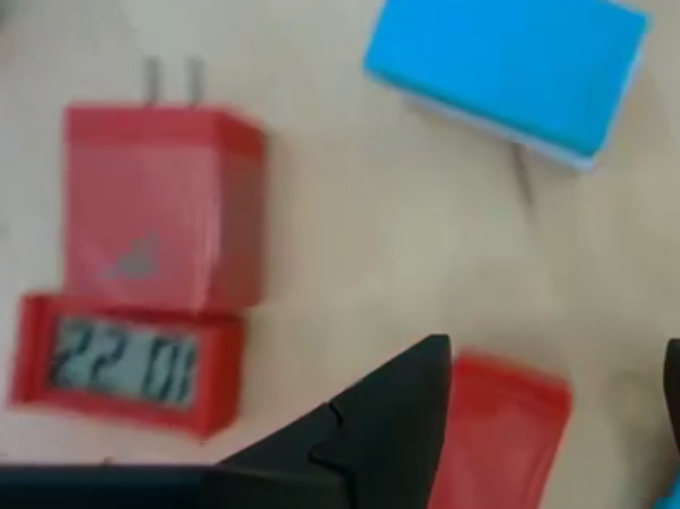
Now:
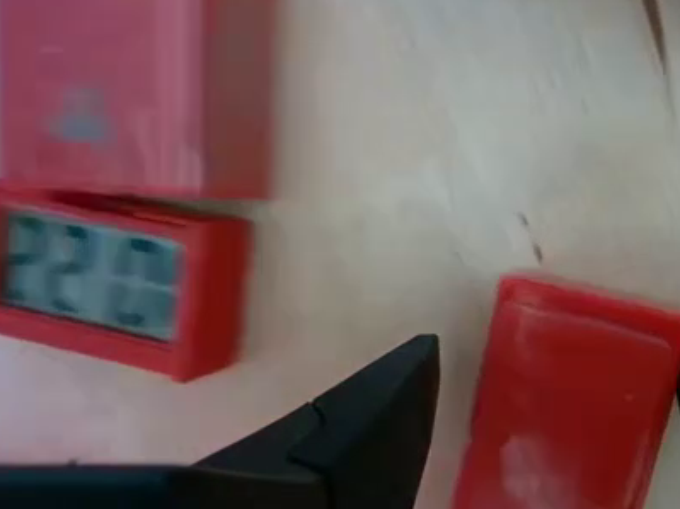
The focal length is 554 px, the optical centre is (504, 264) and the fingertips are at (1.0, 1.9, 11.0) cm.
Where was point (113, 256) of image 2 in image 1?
[143, 350]
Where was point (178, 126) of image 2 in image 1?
[206, 263]
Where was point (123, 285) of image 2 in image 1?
[150, 370]
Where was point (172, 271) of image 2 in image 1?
[189, 359]
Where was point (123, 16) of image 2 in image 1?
[166, 192]
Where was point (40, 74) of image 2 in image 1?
[103, 229]
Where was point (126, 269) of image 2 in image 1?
[153, 359]
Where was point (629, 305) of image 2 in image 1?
[528, 375]
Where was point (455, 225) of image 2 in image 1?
[394, 320]
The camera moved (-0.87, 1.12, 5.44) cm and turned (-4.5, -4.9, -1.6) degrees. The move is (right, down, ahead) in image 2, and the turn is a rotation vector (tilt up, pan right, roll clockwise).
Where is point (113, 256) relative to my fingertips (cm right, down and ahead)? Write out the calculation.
Match in image 1: (143, 350)
Lens distortion: small
Without the rotation = (143, 350) rotated by (4.5, 4.9, 1.6) degrees = (208, 294)
Shift in x = 208 − 113 = 95 px
Pixels from centre = 208 − 504 = -296 px
Depth = (focal length × move right − pixels from centre × move ahead) ÷ shift = (554 × (-0.87) − (-296) × 5.44) ÷ 95 = (-481.98 − (-1610.24)) ÷ 95 = 1128.26 ÷ 95 = 11.9 cm
Right of the camera = (x − centre x) × depth ÷ focal length = (113 − 504) × 11.9 ÷ 554 = -8.4 cm
Down from the camera = (y − centre y) × depth ÷ focal length = (256 − 264) × 11.9 ÷ 554 = -0.2 cm
Offset = (right, down, depth) − fingertips = (-8.4, -0.2, 11.9) − (1.0, 1.9, 11.0) = (-9.4, -2.1, 0.9) cm
Would the fingertips close on that exact spot? no
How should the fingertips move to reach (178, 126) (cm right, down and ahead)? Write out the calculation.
Match in image 1: (206, 263)
Lens distortion: small
Without the rotation = (206, 263) rotated by (4.5, 4.9, 1.6) degrees = (264, 213)
Shift in y = 213 − 126 = 87 px
Pixels from centre = 213 − 264 = -51 px
Depth = (focal length × move down − pixels from centre × move ahead) ÷ shift = (554 × 1.12 − (-51) × 5.44) ÷ 87 = (620.48 − (-277.44)) ÷ 87 = 897.92 ÷ 87 = 10.3 cm
Right of the camera = (x − centre x) × depth ÷ focal length = (178 − 504) × 10.3 ÷ 554 = -6.1 cm
Down from the camera = (y − centre y) × depth ÷ focal length = (126 − 264) × 10.3 ÷ 554 = -2.6 cm
Offset = (right, down, depth) − fingertips = (-6.1, -2.6, 10.3) − (1.0, 1.9, 11.0) = (-7.1, -4.5, -0.7) cm
Would the fingertips close on that exact spot? no
